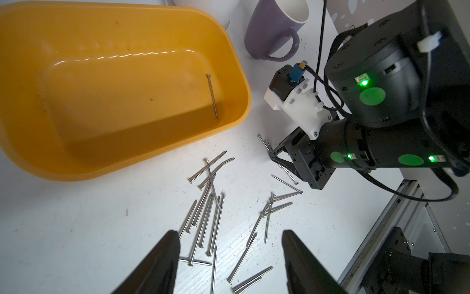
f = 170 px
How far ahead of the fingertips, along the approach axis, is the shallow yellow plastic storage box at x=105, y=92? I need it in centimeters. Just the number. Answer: 15.7
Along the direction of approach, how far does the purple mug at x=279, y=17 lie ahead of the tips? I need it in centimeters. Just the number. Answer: 24.7
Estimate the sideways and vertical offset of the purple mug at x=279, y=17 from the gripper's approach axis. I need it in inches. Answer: right by 2.9; up by 5.3
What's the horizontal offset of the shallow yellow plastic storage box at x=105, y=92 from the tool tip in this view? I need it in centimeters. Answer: left by 16.5
